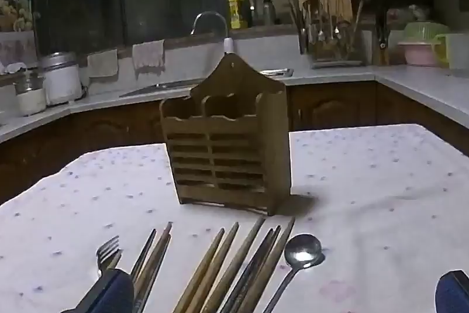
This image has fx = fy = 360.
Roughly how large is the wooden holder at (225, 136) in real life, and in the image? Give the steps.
True size ≈ 18.8 cm
Edges: (221, 60), (228, 205)
Size in the image = √((228 - 221)² + (205 - 60)²) = 145 px
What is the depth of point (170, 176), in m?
0.57
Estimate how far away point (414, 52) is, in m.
1.67
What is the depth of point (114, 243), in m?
0.37
